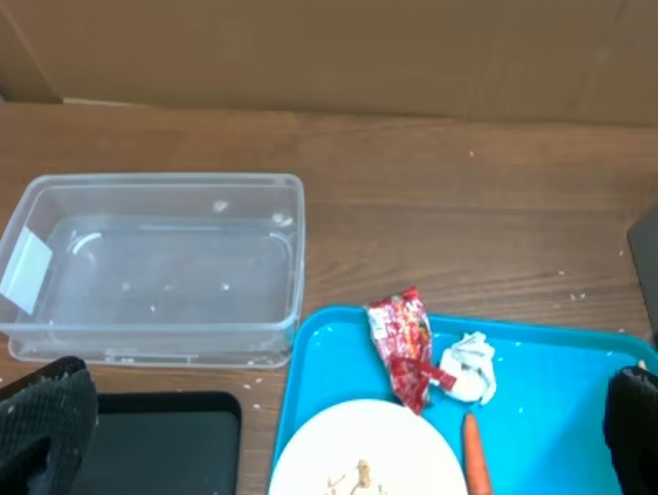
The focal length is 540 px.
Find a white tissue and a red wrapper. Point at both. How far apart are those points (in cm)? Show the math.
White tissue: at (467, 361), depth ≈ 55.8 cm
Red wrapper: at (400, 328), depth ≈ 58.7 cm
Difference across the image ≈ 7.2 cm
Depth difference = 58.7 - 55.8 = 2.9 cm
Total distance = √(difference across the image² + depth difference²) = √(7.2² + 2.9²) = 7.8 cm
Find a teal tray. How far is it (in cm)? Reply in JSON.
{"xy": [557, 363], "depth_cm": 59.2}
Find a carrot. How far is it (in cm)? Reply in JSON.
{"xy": [476, 470], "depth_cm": 51.6}
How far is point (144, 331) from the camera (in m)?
0.518
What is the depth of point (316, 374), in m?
0.583
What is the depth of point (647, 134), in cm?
79.5
